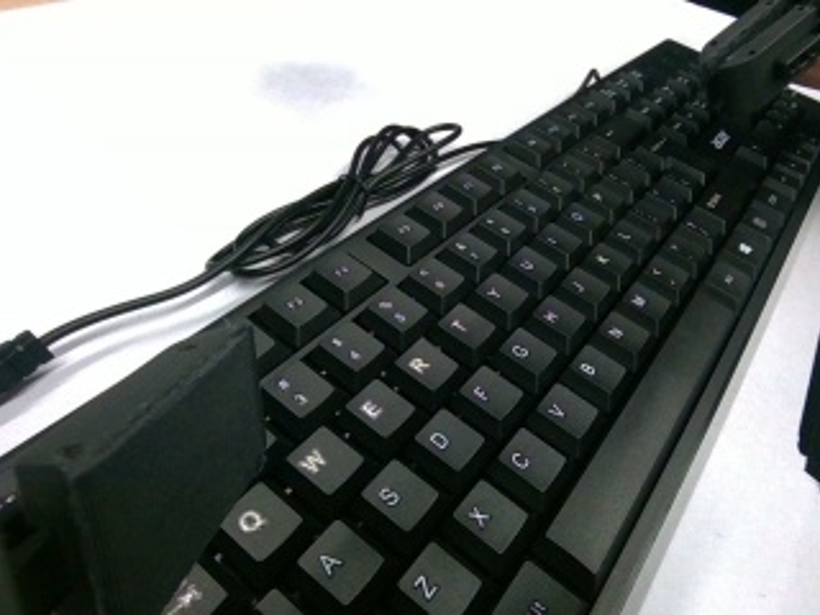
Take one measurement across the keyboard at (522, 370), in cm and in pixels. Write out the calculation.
Physical size ≈ 13.1 cm
Endpoints: (297, 269), (696, 449)
Size in pixels = √((696 - 297)² + (449 - 269)²) = 438 px
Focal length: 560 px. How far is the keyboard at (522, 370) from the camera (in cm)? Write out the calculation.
Depth = focal length × physical size / size in pixels = 560 × 13.1 / 438 = 16.7 cm
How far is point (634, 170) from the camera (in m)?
0.24
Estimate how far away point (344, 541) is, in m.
0.12
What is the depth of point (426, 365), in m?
0.15
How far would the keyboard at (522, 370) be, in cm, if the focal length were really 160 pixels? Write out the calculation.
Depth = focal length × physical size / size in pixels = 160 × 13.1 / 438 = 4.8 cm
